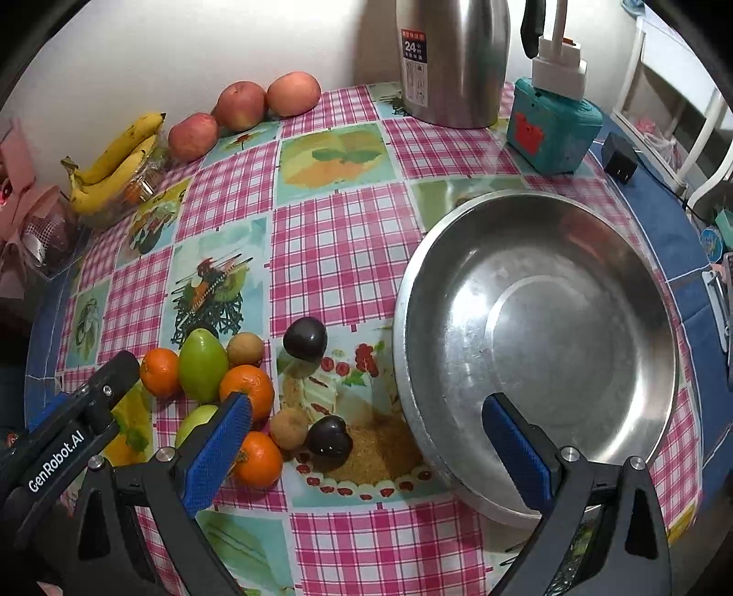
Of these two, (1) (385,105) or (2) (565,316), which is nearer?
(2) (565,316)

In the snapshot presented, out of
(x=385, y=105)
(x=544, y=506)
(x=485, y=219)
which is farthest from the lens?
(x=385, y=105)

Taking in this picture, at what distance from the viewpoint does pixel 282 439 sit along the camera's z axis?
0.15 metres

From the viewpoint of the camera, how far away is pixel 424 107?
25.3 centimetres

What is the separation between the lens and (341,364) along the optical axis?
18.5cm

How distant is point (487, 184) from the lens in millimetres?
223

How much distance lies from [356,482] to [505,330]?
14.2cm

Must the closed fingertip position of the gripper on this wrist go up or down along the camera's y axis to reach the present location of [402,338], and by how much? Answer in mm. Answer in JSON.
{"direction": "up", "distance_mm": 24}

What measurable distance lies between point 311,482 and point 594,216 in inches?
11.63

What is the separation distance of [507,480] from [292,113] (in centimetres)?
45.2

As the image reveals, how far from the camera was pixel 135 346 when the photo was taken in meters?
0.21

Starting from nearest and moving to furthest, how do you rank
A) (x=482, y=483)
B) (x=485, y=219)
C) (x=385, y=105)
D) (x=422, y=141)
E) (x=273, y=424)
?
(x=482, y=483) → (x=273, y=424) → (x=485, y=219) → (x=422, y=141) → (x=385, y=105)

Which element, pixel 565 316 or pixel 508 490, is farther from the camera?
pixel 565 316

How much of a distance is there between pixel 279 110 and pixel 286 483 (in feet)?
1.38

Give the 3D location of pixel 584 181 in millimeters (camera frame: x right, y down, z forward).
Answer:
(249, -152, 218)

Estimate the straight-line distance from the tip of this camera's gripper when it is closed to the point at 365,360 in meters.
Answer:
0.06

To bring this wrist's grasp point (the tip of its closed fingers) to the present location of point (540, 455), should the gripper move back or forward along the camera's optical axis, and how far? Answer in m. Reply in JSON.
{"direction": "back", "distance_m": 0.065}

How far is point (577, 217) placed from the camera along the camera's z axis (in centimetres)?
17.4

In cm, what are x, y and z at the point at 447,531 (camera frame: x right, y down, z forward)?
(5.2, 13.7, 13.4)

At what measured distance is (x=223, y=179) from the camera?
0.891 feet

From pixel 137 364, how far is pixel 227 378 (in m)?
0.06

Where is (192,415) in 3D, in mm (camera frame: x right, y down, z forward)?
(-113, 65, 151)

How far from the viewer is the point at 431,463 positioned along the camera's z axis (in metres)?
0.13

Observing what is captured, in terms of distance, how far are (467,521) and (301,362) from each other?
0.16 metres

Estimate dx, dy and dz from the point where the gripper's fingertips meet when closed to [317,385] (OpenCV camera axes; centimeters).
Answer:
(-3.3, 1.0, 5.3)

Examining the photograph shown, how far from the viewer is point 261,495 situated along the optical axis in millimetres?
157

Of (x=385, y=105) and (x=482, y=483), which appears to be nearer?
(x=482, y=483)
